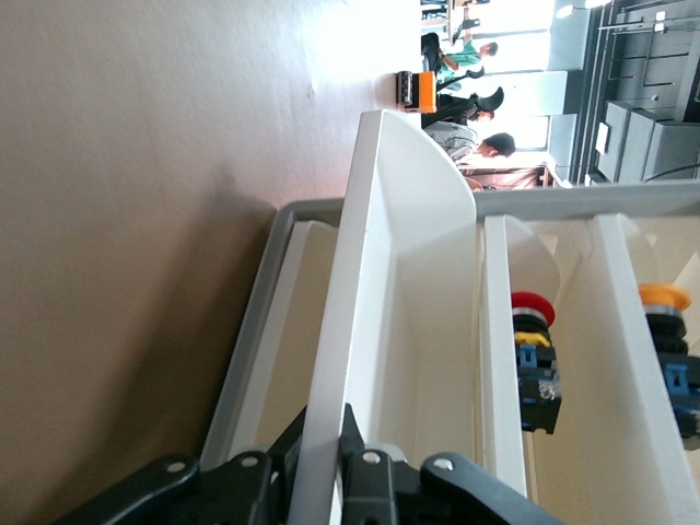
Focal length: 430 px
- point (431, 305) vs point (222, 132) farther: point (431, 305)
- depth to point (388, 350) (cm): 27.3
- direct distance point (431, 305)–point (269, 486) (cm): 22.7
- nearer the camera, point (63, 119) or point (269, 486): point (269, 486)
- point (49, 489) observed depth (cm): 14.0
